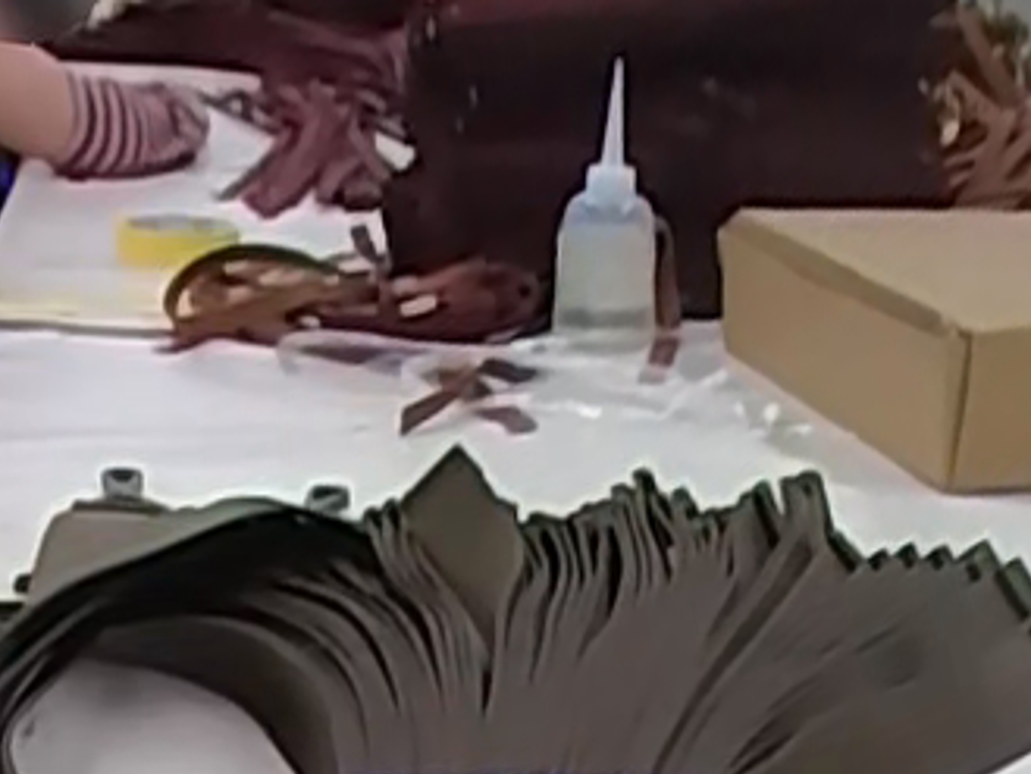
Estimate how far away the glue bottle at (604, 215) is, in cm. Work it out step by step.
Edge pixels: (617, 58), (600, 337)
Physical size ≈ 16.9 cm
Size in the image = √((617 − 600)² + (337 − 58)²) = 280 px
Focal length ≈ 1770 px
Depth = focal length × physical size / size in the image = 1770 × 16.9 / 280 = 106.8 cm
